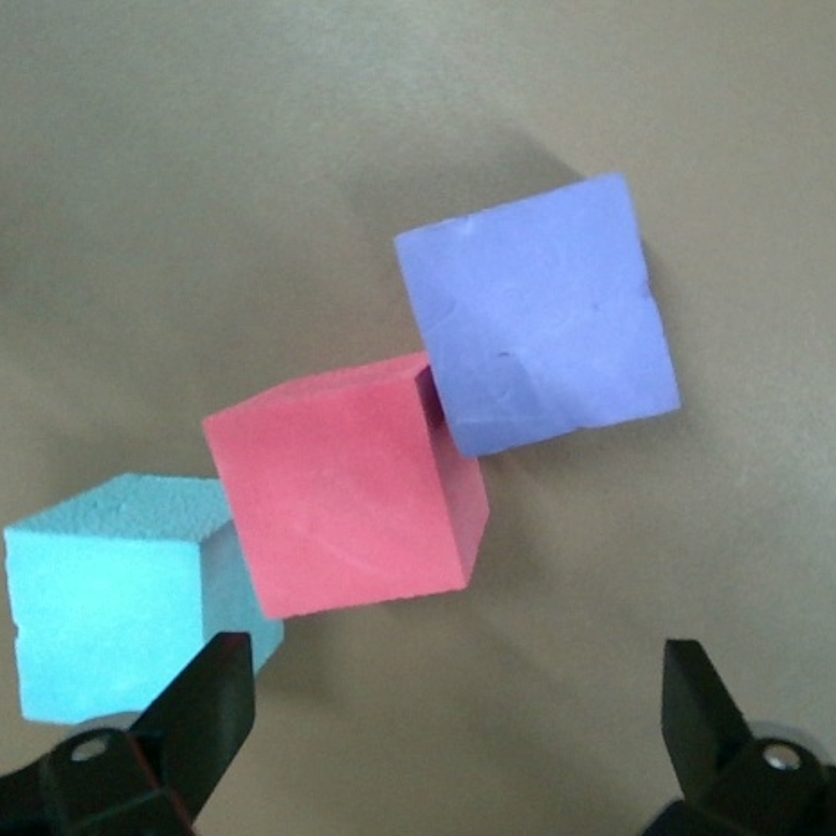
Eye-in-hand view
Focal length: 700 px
Q: Which way, right or left in the camera view, would the light blue block near (536, 312) need to slide to close the horizontal gap with the pink block near (359, 503)? Format: JSON
A: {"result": "left"}
Q: If a horizontal line sweeps up the photo from its bottom edge, which would it touch first, the light blue block near (536, 312) or the pink block near (359, 503)? Format: JSON
A: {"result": "the pink block"}
Q: In a mirror-image copy of the picture, is the pink block near (359, 503) farther right than the light blue block near (536, 312)? Format: JSON
A: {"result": "yes"}
